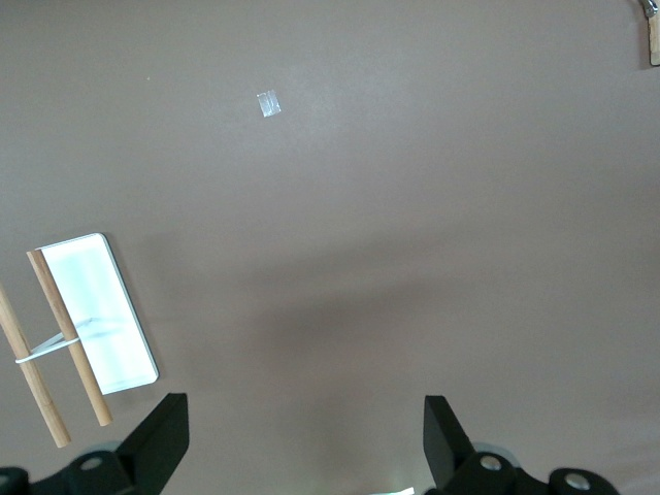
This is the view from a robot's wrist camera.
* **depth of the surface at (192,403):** 63.8 centimetres
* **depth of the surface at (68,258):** 58.2 centimetres
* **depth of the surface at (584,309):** 61.0 centimetres
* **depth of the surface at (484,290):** 60.2 centimetres
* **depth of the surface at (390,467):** 66.8 centimetres
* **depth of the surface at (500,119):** 54.9 centimetres
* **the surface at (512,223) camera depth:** 58.0 centimetres
